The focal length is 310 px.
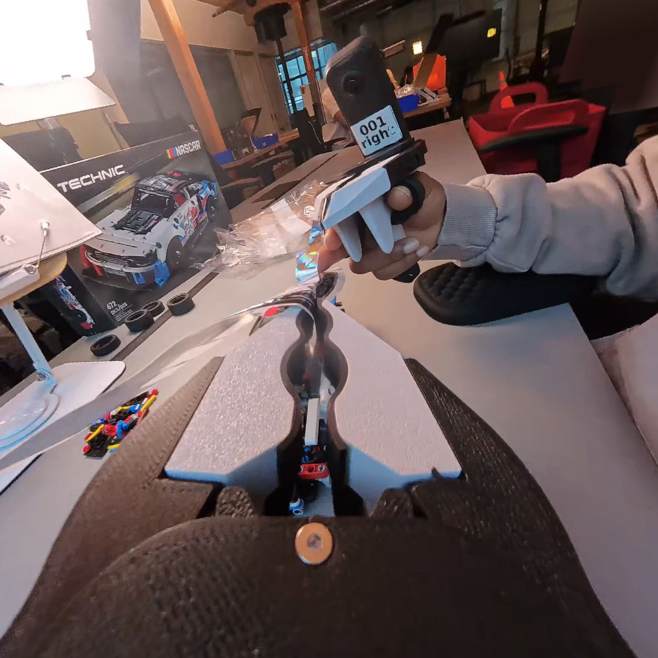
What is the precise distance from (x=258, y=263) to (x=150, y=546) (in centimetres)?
61.7

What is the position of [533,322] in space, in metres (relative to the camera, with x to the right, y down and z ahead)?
(0.210, -0.007, 0.333)

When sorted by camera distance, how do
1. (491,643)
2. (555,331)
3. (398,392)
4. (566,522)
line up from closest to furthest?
(491,643) → (398,392) → (566,522) → (555,331)

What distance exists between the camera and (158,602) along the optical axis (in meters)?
0.043

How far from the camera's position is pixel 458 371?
30.2 centimetres

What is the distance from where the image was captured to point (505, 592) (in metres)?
0.046

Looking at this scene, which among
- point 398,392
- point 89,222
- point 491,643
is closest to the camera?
point 491,643

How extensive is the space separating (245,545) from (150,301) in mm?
676

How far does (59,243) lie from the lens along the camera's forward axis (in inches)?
16.04

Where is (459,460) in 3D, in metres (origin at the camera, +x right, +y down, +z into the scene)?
(0.028, 0.028, 0.068)

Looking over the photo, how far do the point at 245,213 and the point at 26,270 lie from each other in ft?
2.232

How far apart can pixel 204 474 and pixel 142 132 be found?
112.9 centimetres

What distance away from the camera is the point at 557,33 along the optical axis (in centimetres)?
369.5

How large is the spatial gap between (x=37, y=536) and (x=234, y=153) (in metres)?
3.455

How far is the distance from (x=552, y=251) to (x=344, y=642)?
1.312 feet

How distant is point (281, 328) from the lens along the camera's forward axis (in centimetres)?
10.9

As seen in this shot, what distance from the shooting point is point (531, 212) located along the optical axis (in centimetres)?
32.8

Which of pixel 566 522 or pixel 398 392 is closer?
pixel 398 392

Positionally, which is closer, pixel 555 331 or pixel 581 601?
pixel 581 601

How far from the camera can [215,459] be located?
6.6cm

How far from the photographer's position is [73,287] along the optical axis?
512 millimetres

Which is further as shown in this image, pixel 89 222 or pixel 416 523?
pixel 89 222

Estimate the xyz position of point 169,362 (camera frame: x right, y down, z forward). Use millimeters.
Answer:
(-225, 46, 427)
